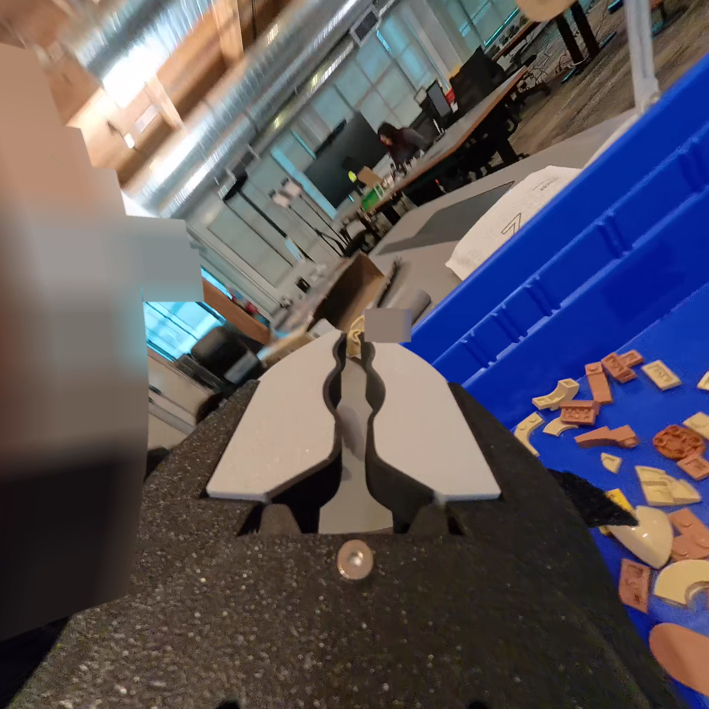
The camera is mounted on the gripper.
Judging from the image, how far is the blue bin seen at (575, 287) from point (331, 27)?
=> 662.2 cm
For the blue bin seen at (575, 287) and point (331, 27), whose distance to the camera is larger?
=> Point (331, 27)
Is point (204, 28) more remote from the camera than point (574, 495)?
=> Yes
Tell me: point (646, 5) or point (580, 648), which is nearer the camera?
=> Point (580, 648)
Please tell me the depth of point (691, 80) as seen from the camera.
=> 13.9 cm
